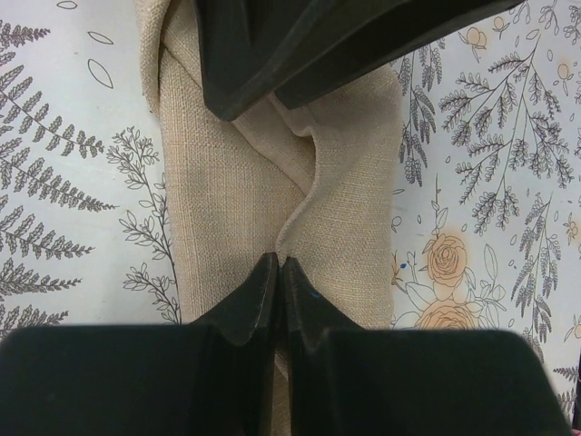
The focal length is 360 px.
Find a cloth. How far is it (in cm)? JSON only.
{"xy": [295, 183], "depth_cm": 15.1}
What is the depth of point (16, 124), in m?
0.126
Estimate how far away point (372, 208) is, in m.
0.142
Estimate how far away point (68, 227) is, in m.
0.132
